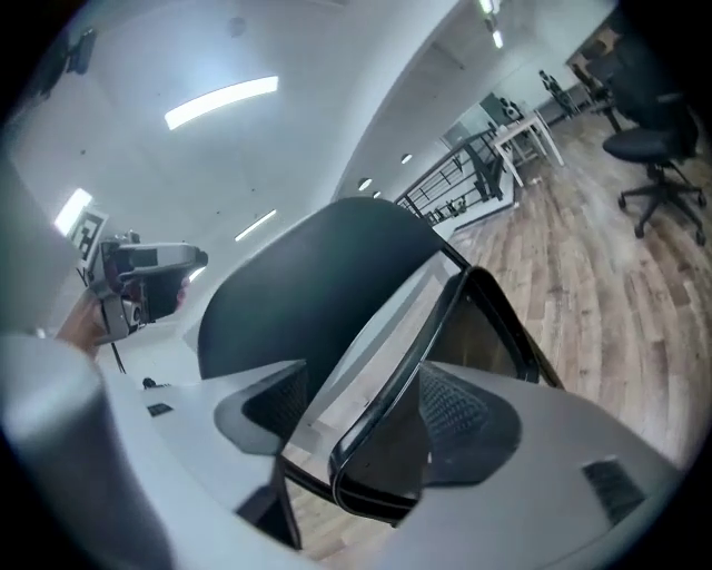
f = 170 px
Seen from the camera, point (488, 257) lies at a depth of 1.3 meters.
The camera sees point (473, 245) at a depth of 1.7 meters.
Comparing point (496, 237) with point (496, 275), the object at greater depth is point (496, 237).
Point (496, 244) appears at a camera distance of 1.4 meters.
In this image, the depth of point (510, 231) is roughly 1.3 meters.
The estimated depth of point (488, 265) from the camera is 1.3 meters.
